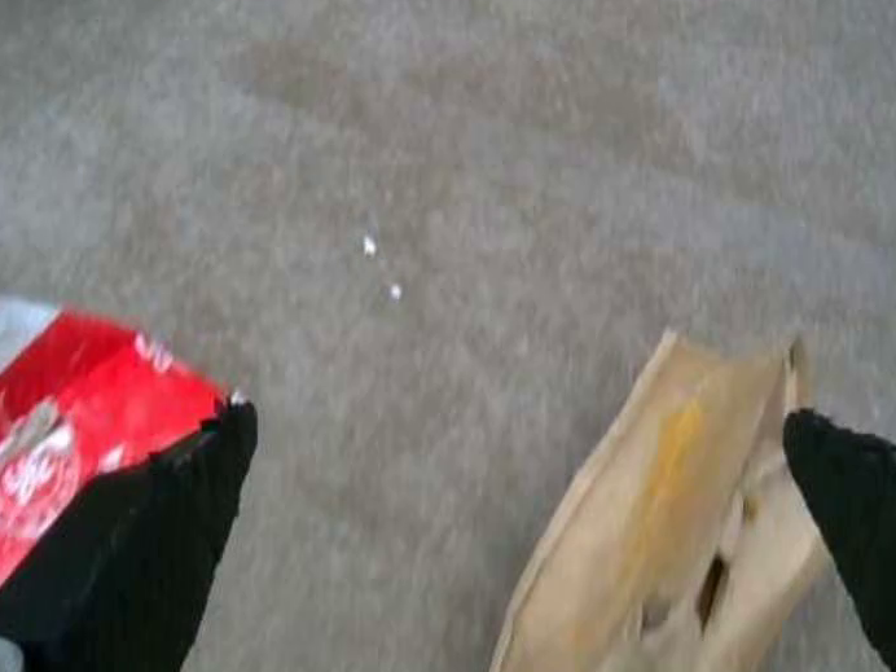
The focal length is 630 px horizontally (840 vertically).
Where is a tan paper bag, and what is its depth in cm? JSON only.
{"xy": [680, 550], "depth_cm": 23.5}
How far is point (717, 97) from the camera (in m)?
0.467
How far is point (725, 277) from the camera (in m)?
0.383
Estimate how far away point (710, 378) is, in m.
0.278
